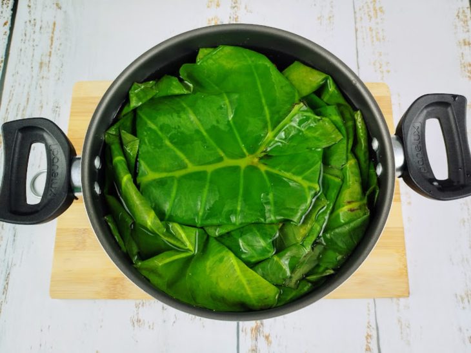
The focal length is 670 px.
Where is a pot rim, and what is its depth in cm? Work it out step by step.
Location: (293, 305)
Edges: (84, 163), (391, 191)
Size in the image = sqrt((391 - 84)^2 + (191 - 163)^2) = 308 px
Physical size: about 23.4 cm
Distance from the camera = focal length * physical size / size in the image = 670 * 23.4 / 308 = 50.9 cm
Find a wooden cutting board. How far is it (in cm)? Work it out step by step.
Location: (110, 282)
Edges: (58, 223), (404, 246)
Size in the image = sqrt((404 - 58)^2 + (246 - 223)^2) = 347 px
Physical size: about 31.4 cm
Distance from the camera = focal length * physical size / size in the image = 670 * 31.4 / 347 = 60.6 cm
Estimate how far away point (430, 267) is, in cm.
69.8
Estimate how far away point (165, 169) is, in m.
0.538
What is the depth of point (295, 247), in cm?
53.8
